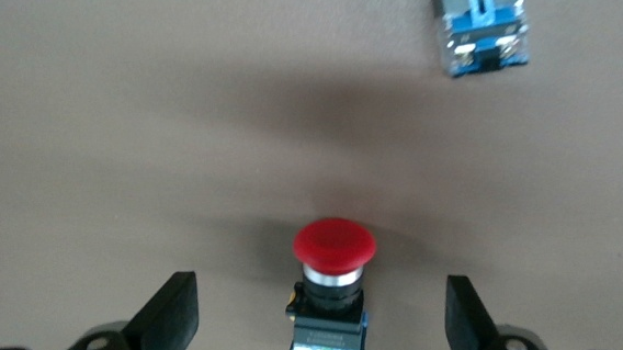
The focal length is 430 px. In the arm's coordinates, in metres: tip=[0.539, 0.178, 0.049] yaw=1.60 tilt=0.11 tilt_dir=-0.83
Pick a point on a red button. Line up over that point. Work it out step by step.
Red button: at (335, 245)
Spot straight below the gripper: (334, 252)
Offset right in the picture ≈ 0.000 m
Offset up in the picture ≈ 0.001 m
Picture right, in the arm's axes = (cos(yaw), sin(yaw)) = (cos(1.60), sin(1.60)) = (-0.029, 1.000)
Picture up, in the arm's axes = (-sin(yaw), cos(yaw)) = (-1.000, -0.029)
Move = offset right * picture right + offset up * picture up = 0.000 * (-0.029, 1.000) + 0.001 * (-1.000, -0.029) = (-0.001, 0.000) m
New position = tip + move = (0.539, 0.178) + (-0.001, 0.000) = (0.538, 0.178) m
Length of the move = sqrt((-0.001)^2 + 0.000^2) = 0.001 m
Already lined up (within 0.02 m)? 0.001 < 0.02, so yes
